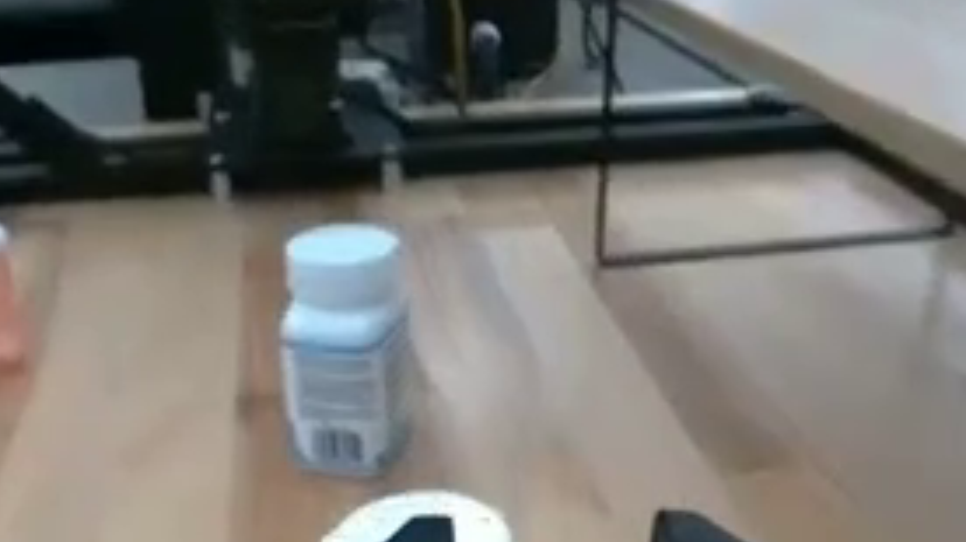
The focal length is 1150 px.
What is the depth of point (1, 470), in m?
0.417
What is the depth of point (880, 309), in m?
0.531
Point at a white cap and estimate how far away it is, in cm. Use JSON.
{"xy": [344, 257], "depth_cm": 39.3}
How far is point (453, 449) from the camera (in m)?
0.428
